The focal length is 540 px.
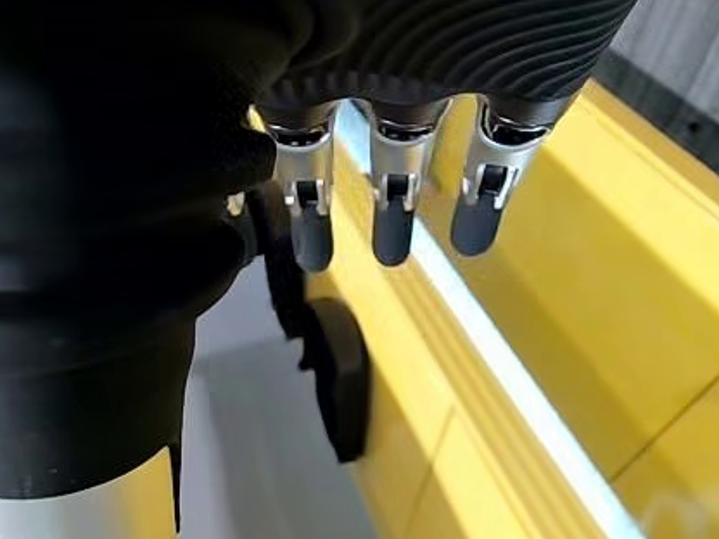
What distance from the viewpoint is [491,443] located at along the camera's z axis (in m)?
0.371

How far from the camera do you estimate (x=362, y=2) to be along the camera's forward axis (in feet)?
0.240

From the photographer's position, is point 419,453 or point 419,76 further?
point 419,453

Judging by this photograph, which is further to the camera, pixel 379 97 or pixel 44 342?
pixel 379 97

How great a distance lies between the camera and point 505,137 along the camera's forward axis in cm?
12.7

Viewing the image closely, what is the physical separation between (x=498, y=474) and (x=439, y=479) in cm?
10.7

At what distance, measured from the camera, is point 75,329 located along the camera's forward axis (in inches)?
2.23

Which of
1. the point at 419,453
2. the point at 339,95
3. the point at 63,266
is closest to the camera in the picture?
the point at 63,266

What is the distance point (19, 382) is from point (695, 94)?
3.135ft

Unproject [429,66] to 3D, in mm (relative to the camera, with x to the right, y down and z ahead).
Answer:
(11, -32, 92)

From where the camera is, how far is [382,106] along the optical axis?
0.133 meters

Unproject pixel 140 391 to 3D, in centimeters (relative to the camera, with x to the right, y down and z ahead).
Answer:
(-2.7, 1.5, 6.7)

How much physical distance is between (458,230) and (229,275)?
4.56 inches

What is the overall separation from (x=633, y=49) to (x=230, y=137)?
3.356 ft

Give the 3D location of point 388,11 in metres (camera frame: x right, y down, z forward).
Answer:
(0.004, -0.035, 0.080)

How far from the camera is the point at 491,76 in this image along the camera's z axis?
9.6 centimetres

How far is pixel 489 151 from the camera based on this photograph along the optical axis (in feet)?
0.451

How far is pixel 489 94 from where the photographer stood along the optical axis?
10.4cm

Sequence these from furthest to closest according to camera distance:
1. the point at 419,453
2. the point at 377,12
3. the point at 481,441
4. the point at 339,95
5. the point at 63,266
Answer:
1. the point at 419,453
2. the point at 481,441
3. the point at 339,95
4. the point at 377,12
5. the point at 63,266

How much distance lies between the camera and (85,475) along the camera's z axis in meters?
0.066

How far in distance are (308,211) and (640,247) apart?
616mm

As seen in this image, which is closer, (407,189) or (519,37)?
(519,37)

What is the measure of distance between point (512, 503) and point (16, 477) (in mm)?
342
